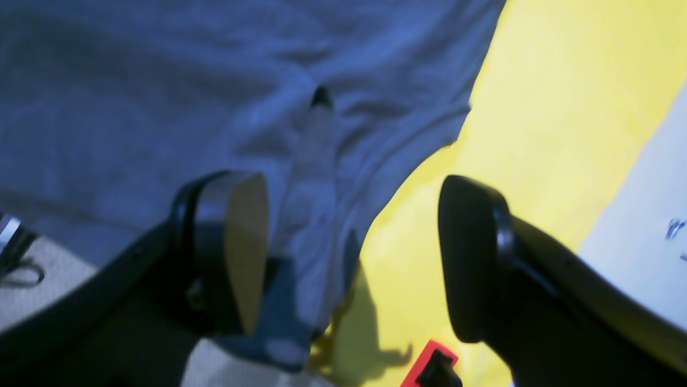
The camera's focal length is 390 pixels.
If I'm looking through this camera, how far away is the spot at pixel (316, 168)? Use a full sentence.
The camera sees the spot at pixel (316, 168) at a depth of 24.0 cm.
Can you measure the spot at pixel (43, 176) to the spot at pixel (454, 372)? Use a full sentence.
The spot at pixel (43, 176) and the spot at pixel (454, 372) sit about 28.2 cm from each other.
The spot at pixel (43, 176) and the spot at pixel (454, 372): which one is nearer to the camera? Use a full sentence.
Measured from the camera, the closer of the spot at pixel (43, 176) and the spot at pixel (454, 372) is the spot at pixel (43, 176).
